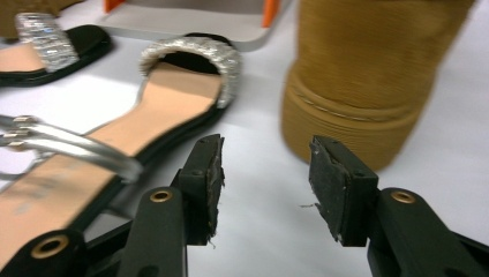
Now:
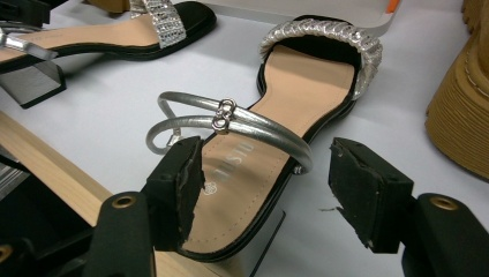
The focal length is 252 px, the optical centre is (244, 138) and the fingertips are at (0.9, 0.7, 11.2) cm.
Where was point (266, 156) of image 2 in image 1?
[94, 169]
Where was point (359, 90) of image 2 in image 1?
[223, 99]
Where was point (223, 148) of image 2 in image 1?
[57, 166]
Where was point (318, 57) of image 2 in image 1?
[197, 70]
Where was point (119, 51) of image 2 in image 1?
[4, 77]
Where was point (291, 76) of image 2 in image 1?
[167, 91]
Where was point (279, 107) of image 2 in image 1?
[139, 120]
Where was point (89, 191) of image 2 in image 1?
out of view
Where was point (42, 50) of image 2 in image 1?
out of view
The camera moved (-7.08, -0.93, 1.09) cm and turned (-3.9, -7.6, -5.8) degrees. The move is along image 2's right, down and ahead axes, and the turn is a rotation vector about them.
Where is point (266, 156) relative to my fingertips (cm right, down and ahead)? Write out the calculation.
Same point in image 1: (94, 169)
Lens distortion: small
With the camera's turn undone = (94, 169) rotated by (3.9, 7.6, 5.8) degrees = (135, 138)
Shift in x = 135 - 266 = -131 px
Pixels from centre = 135 - 244 = -109 px
Depth = (focal length * move right - pixels from centre * move ahead) / shift = (252 * (-7.08) - (-109) * 1.09) / (-131) = (-1784.16 - (-118.81)) / (-131) = -1665.35 / (-131) = 12.7 cm
Right of the camera = (x - centre x) * depth / focal length = (266 - 244) * 12.7 / 252 = 1.1 cm
Down from the camera = (y - centre y) * depth / focal length = (156 - 138) * 12.7 / 252 = 0.9 cm
Offset = (right, down, depth) - fingertips = (1.1, 0.9, 12.7) - (0.9, 0.7, 11.2) = (0.2, 0.2, 1.5) cm
Would closing now pinch that exact spot? maybe
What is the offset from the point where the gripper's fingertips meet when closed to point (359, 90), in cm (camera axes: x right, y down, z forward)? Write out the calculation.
Same point in image 1: (223, 99)
Lens distortion: small
With the camera's turn undone = (223, 99) rotated by (3.9, 7.6, 5.8) degrees = (261, 81)
Shift in x = 261 - 359 = -98 px
Pixels from centre = 261 - 244 = 17 px
Depth = (focal length * move right - pixels from centre * move ahead) / shift = (252 * (-7.08) - 17 * 1.09) / (-98) = (-1784.16 - 18.53) / (-98) = -1802.69 / (-98) = 18.4 cm
Right of the camera = (x - centre x) * depth / focal length = (359 - 244) * 18.4 / 252 = 8.4 cm
Down from the camera = (y - centre y) * depth / focal length = (90 - 138) * 18.4 / 252 = -3.5 cm
Offset = (right, down, depth) - fingertips = (8.4, -3.5, 18.4) - (0.9, 0.7, 11.2) = (7.5, -4.2, 7.2) cm
Would closing now pinch that exact spot? no
